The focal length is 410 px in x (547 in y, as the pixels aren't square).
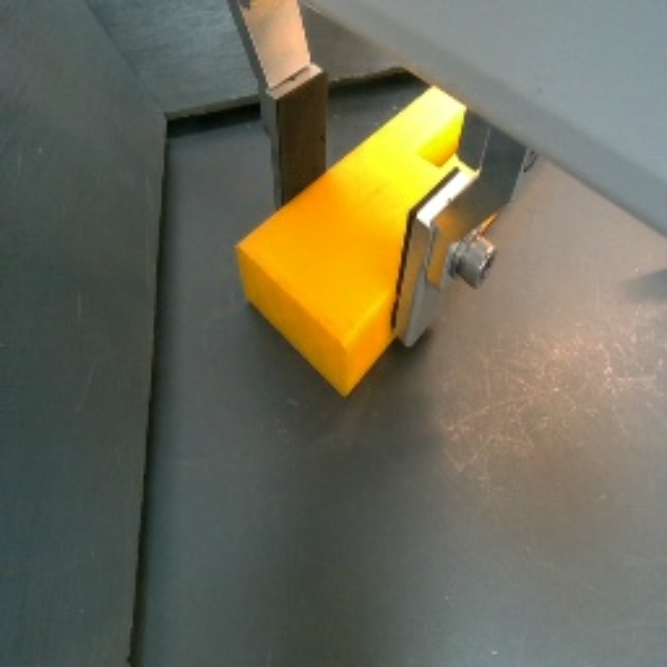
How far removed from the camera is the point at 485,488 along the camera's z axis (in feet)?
0.38

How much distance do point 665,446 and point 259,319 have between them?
0.13 m

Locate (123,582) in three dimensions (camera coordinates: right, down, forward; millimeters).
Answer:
(-48, 43, 95)

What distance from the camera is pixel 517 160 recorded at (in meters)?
0.09

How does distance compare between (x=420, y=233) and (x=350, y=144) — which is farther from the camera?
(x=350, y=144)

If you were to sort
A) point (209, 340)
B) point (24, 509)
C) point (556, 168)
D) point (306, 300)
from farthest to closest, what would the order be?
point (556, 168) → point (209, 340) → point (306, 300) → point (24, 509)

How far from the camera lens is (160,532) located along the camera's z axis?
11.2cm

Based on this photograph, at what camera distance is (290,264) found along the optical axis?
5.23 inches

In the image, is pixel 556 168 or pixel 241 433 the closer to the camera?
pixel 241 433

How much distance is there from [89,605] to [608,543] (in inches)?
4.97

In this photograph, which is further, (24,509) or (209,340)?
(209,340)

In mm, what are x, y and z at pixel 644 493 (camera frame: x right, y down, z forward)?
(88, 33, 112)

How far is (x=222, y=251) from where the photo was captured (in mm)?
170

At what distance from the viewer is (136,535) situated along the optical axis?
10.3cm

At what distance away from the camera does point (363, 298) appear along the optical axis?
4.92 inches

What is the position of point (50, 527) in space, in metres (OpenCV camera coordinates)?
(-0.060, 0.032, 0.089)

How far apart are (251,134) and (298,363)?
123 mm

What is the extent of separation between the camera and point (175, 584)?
0.10 meters

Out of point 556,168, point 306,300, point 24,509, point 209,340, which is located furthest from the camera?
point 556,168

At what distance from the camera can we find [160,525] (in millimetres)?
113

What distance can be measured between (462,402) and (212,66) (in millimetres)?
183

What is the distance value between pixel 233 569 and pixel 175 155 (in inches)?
6.53

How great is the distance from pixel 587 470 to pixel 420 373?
0.05m
